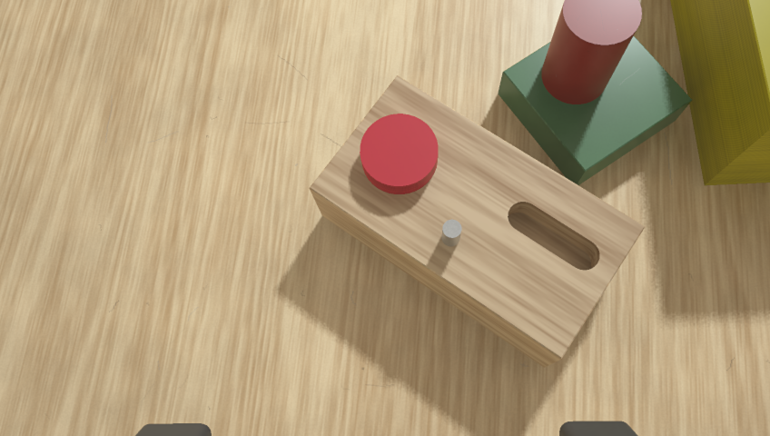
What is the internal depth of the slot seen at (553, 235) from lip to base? 1.5 cm
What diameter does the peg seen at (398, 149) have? 3.4 cm
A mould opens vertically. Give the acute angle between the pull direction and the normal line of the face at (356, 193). 0°
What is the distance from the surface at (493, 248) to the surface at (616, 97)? 10.2 cm
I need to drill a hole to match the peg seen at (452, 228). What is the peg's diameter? 0.8 cm
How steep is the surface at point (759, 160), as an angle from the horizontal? 90°
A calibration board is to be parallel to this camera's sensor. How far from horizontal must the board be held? 18°
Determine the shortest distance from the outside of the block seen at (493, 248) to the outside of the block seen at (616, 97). 1.5 cm
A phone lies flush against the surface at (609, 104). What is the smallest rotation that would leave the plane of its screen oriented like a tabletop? 0°
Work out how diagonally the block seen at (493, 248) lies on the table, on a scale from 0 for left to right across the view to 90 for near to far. 36°
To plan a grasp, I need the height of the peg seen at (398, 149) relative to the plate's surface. 1.0 cm
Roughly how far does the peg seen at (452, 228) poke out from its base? 1.4 cm
